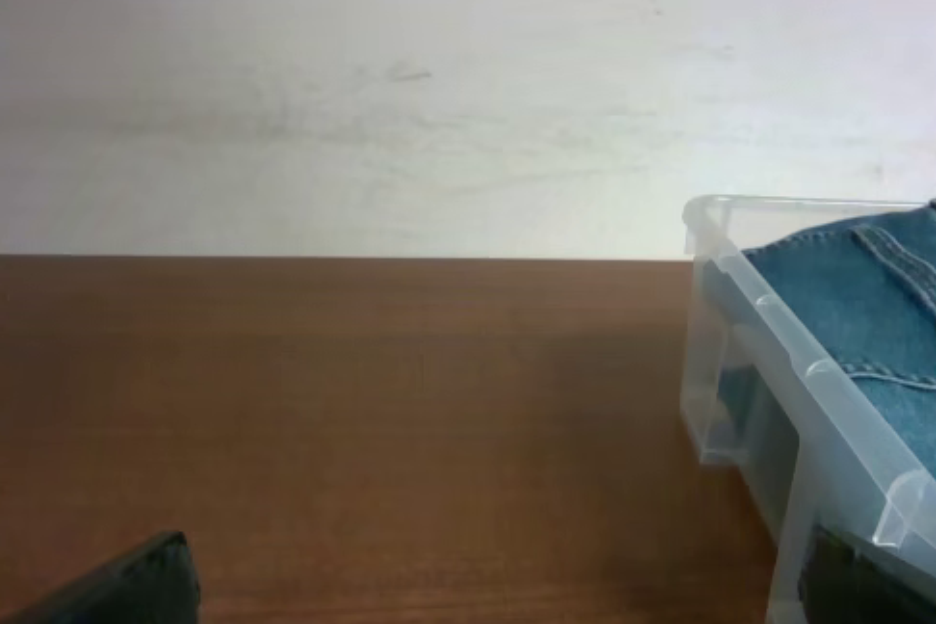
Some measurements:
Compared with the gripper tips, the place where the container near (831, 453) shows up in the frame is higher.
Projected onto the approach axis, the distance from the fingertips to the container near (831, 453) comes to 10 cm.
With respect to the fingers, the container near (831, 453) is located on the right.
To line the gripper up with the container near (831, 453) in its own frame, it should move 11 cm to the right and 5 cm down.
